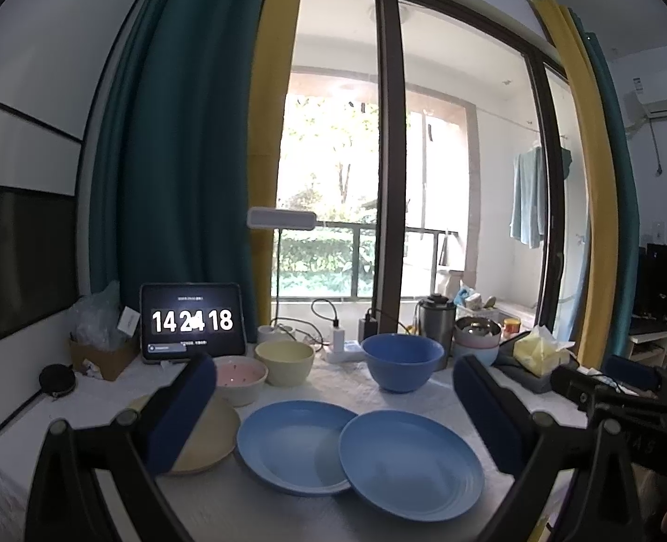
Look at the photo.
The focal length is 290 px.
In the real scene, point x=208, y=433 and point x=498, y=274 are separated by 9 ft, point to point.
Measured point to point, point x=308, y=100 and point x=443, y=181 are 4 ft apart.
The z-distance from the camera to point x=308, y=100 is 7 ft.
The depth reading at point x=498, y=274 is 8 ft.
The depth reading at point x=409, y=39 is 6 ft.
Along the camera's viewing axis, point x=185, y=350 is 2 ft out.
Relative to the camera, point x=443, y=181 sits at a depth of 8 ft.
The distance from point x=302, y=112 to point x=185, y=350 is 7 ft.
